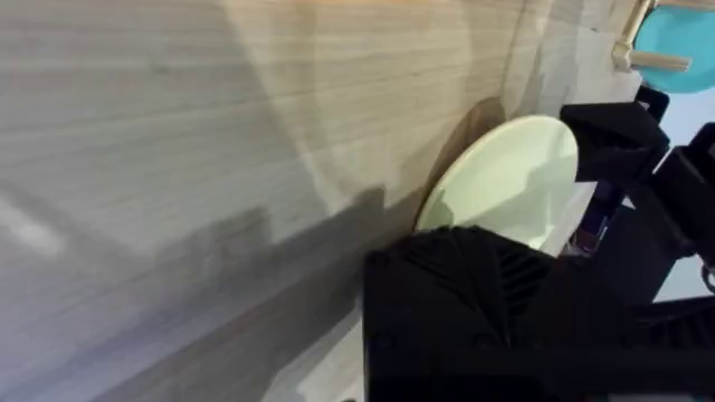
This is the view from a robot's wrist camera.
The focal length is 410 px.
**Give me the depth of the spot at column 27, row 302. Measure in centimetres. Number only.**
7.2

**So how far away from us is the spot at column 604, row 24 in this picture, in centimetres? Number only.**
36.4

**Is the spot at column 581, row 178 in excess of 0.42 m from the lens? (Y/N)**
N.

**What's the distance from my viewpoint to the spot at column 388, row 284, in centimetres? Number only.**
15.1

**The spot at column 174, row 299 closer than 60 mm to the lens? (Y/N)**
N.

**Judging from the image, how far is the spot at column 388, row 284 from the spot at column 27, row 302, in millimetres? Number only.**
107

